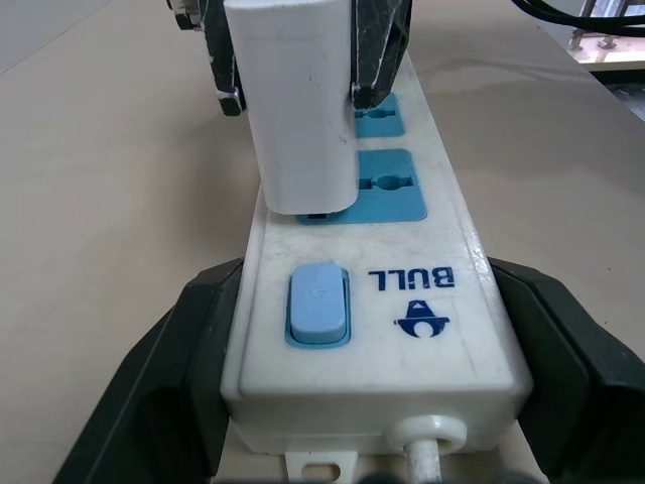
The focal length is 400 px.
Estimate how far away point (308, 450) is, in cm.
8.8
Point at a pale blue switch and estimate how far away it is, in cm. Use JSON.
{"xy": [316, 305], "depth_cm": 7.7}
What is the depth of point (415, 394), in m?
0.070
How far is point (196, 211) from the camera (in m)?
0.157
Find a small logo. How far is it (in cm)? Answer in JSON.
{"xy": [419, 313], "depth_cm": 7.8}
